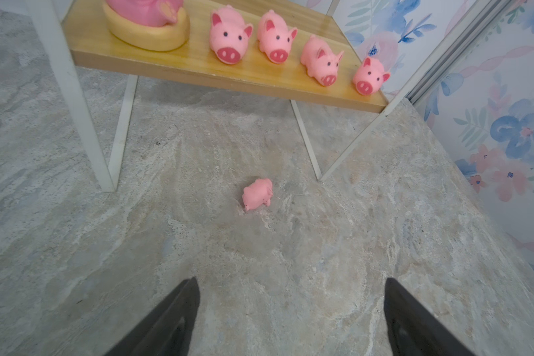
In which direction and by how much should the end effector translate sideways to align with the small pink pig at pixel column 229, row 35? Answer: Around 46 mm to the left.
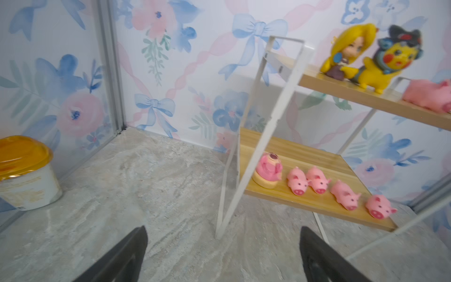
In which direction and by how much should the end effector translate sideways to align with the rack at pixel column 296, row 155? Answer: Around 178 mm to the right.
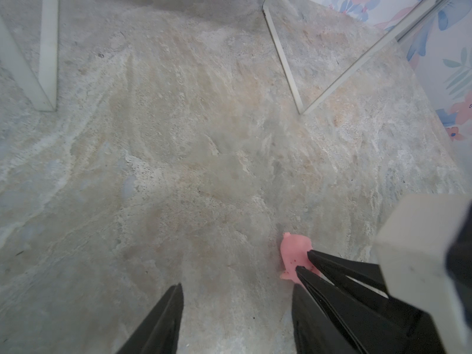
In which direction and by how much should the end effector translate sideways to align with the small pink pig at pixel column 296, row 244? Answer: Around 59 mm to the right.
